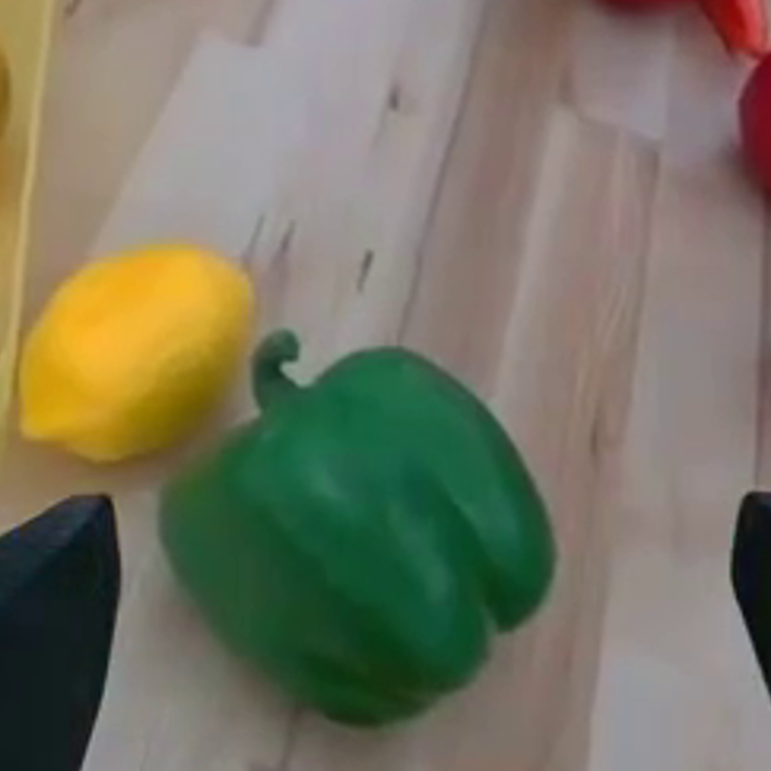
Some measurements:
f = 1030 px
Prompt: Judging by the image, how wide do you think the yellow lemon seen at column 138, row 341 is?
(A) 4.8 centimetres (B) 2.5 centimetres (C) 9.1 centimetres (D) 1.3 centimetres
Response: A

Prompt: Can you estimate how wide the green pepper actually is?
(A) 3.4 centimetres (B) 7.0 centimetres
Response: B

Prompt: Distance of the green pepper from the lens?
(A) 14.3 centimetres (B) 44.8 centimetres (C) 21.0 centimetres (D) 30.7 centimetres
Response: C

Prompt: Guess how far the orange toy carrot seen at column 737, row 4 is from the lens.
(A) 42.5 centimetres (B) 114.8 centimetres (C) 25.9 centimetres (D) 69.9 centimetres
Response: A

